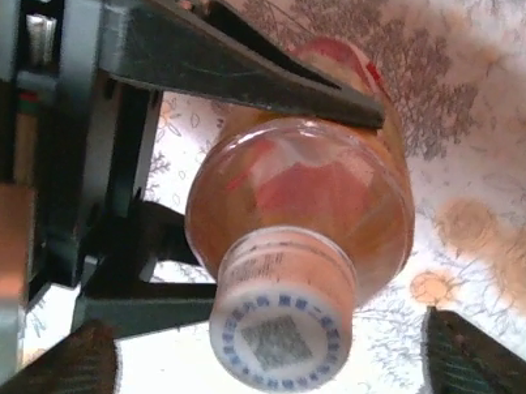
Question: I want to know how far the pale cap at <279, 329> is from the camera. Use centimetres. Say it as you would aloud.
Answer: ten centimetres

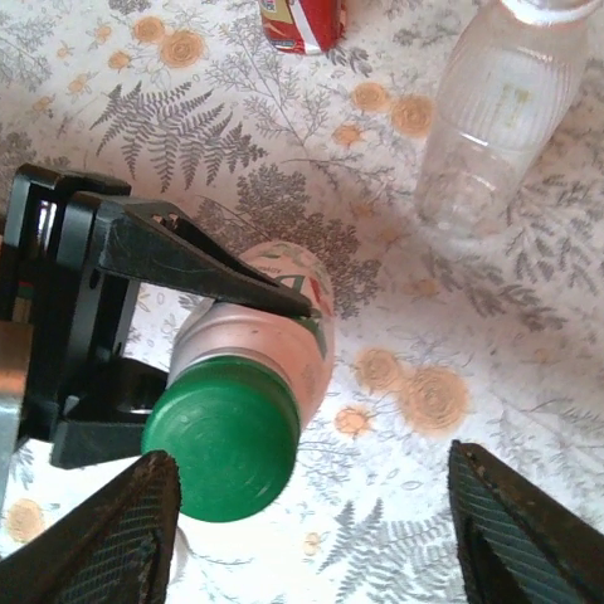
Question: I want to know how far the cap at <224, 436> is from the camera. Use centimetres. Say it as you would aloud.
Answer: twelve centimetres

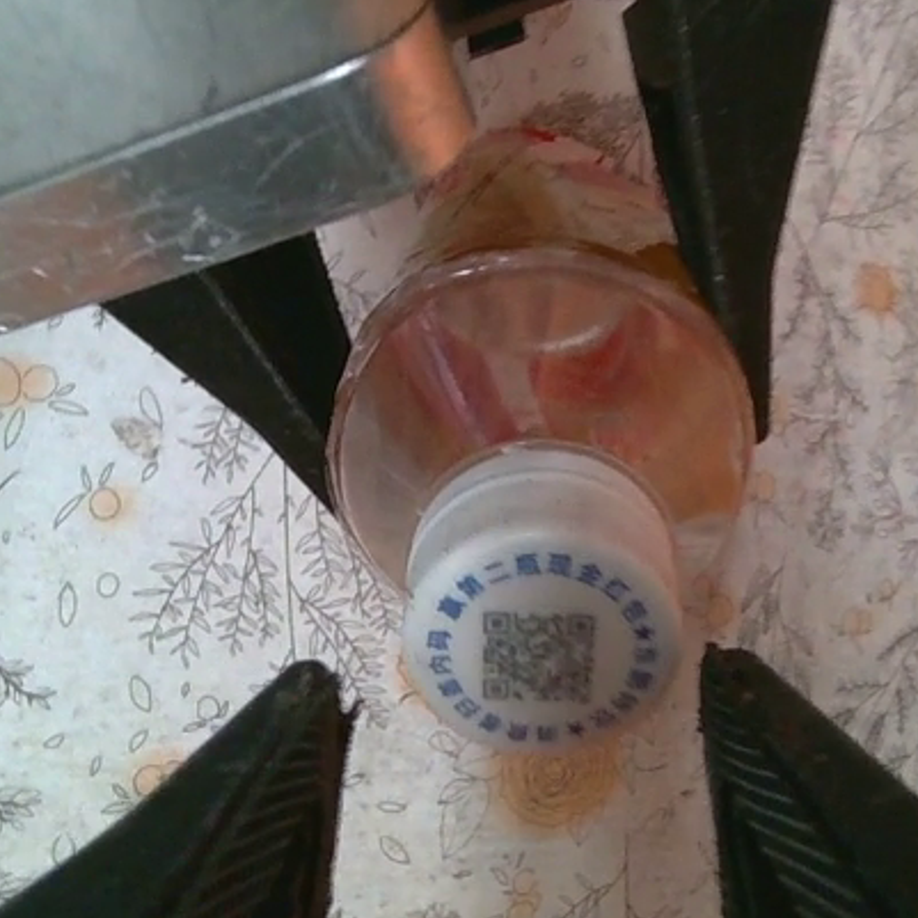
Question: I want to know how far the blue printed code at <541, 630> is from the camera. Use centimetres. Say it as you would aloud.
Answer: nine centimetres

